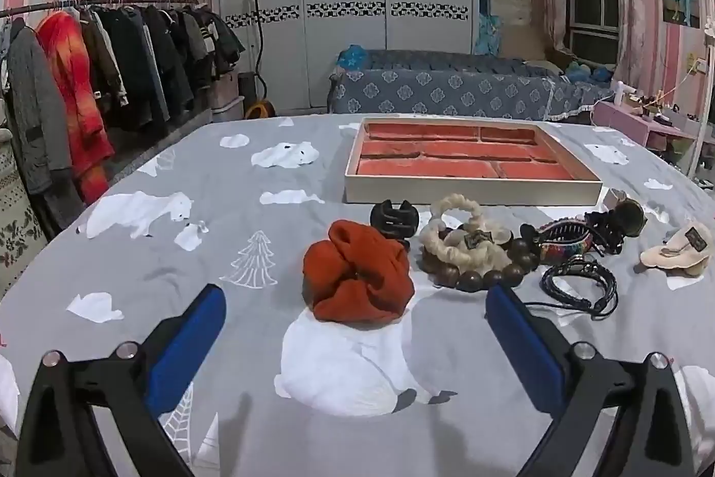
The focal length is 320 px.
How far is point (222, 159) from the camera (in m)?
0.480
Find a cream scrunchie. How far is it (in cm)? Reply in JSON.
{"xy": [487, 256], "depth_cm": 23.9}
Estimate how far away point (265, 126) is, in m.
0.628
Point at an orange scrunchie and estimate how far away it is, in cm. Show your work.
Pixel: (357, 277)
Edges: (303, 270), (408, 273)
Size in pixels = √((408 - 303)² + (273 - 270)²) = 105 px
Actual size ≈ 7.3 cm
Distance = focal length · actual size / size in pixels = 320 · 7.3 / 105 = 22.2 cm
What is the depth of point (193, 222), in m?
0.327
